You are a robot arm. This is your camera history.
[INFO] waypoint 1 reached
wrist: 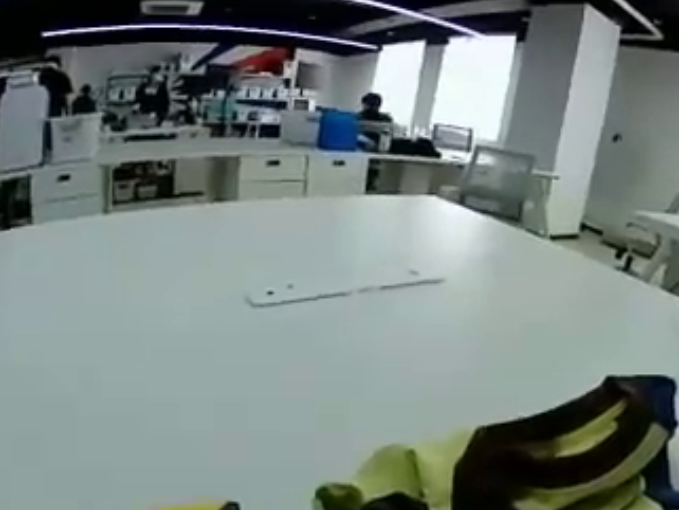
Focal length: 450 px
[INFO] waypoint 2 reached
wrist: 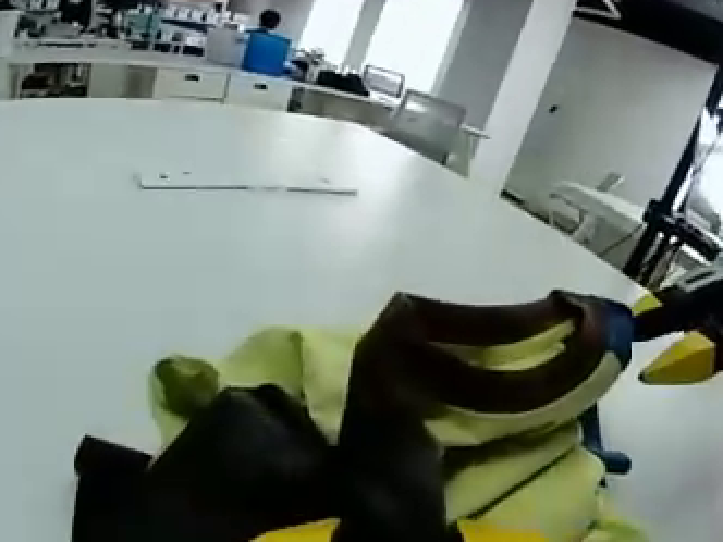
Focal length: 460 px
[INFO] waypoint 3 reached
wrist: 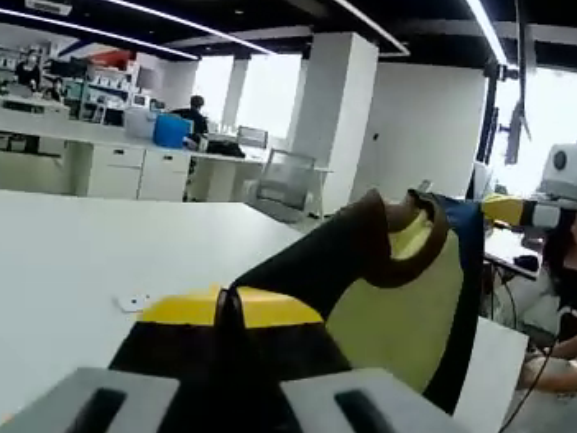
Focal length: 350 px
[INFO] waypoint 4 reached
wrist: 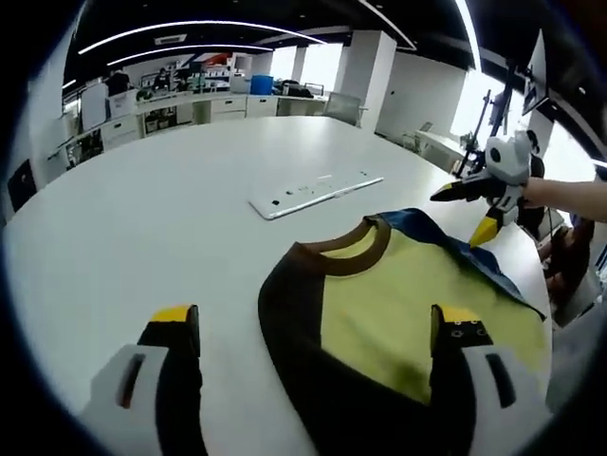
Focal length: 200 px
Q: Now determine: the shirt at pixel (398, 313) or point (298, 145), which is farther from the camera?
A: point (298, 145)
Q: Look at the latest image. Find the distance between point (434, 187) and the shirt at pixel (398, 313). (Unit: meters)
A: 0.42
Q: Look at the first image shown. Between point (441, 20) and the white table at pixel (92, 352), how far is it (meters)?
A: 5.94
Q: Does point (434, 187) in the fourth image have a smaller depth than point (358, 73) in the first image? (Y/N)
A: Y
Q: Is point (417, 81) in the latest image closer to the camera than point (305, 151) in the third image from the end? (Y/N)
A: N
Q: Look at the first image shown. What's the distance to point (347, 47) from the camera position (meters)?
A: 6.63
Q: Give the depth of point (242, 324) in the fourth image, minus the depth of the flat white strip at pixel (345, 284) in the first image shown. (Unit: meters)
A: -0.46
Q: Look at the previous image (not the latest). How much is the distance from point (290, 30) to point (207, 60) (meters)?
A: 1.44
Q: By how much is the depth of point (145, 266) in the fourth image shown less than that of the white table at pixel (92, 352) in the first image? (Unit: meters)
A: 0.27
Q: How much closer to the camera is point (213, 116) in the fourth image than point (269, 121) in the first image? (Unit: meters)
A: 4.33
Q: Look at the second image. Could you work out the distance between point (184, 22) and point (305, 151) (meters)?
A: 5.66
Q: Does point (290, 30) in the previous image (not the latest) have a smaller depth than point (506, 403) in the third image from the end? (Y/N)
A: N
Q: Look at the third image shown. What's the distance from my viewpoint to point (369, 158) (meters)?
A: 5.27
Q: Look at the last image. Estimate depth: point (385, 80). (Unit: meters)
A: 3.27
